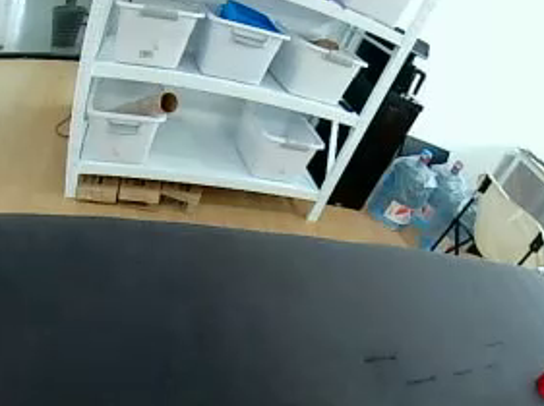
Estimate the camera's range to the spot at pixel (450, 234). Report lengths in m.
2.04 metres
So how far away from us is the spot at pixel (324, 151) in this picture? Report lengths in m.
2.01 metres
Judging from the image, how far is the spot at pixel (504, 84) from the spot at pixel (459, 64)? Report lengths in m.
0.40 metres
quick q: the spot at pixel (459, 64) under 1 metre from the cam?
no
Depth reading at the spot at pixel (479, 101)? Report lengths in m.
2.47 metres
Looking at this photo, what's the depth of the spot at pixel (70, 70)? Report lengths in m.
2.60 metres
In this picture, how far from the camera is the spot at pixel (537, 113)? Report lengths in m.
2.53 metres
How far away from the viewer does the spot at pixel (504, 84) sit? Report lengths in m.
2.40 metres
